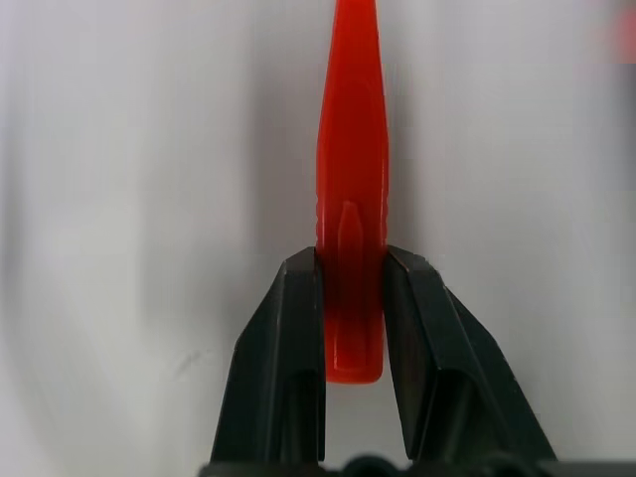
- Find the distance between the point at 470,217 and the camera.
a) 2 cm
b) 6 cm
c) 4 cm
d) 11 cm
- d
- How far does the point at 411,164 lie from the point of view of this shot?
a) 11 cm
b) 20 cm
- a
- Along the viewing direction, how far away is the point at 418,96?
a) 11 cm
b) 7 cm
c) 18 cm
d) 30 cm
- a
